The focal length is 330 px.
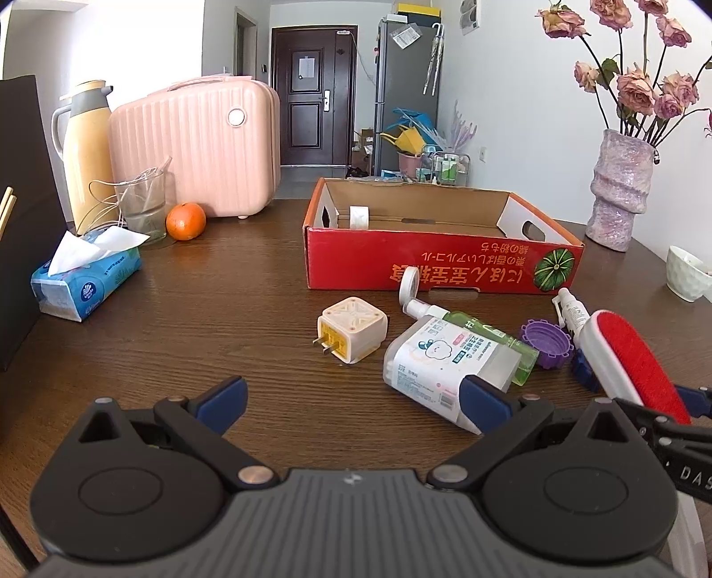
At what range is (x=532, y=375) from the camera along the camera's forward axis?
0.255 m

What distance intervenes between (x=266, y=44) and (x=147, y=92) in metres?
2.281

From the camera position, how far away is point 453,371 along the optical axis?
0.203m

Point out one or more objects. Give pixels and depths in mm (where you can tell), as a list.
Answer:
- pink suitcase [196, 146]: 452 mm
- clear cotton-swab box [445, 360]
- yellow thermos [83, 151]
- white bowl [687, 277]
- red cardboard box [441, 261]: 339 mm
- tissue pack [83, 280]: 282 mm

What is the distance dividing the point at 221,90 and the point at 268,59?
450.4 cm

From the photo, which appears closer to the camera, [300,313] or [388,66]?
[300,313]

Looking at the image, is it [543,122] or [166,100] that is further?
[543,122]

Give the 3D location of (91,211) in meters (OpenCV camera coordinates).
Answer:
(-0.518, -0.168, 0.488)

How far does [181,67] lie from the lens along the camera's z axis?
1.959 meters

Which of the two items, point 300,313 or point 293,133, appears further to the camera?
point 293,133

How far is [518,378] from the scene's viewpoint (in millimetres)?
240

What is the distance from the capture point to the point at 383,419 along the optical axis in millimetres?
221

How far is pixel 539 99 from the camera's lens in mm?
1066

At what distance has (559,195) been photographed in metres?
1.042

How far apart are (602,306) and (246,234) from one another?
0.525m

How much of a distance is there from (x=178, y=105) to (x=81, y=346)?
385 mm

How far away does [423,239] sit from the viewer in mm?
324

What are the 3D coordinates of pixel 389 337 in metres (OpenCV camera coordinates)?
(0.031, 0.037, 0.297)
